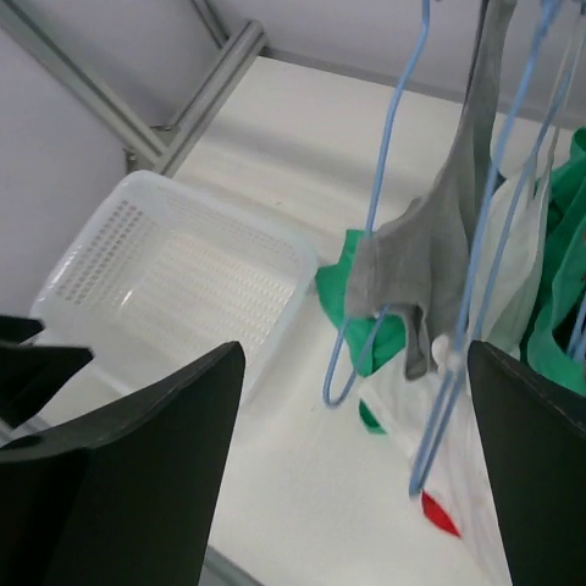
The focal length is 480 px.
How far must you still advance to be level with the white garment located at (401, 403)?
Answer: It's 0.178 meters.
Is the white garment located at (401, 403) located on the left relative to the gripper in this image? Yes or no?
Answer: No.
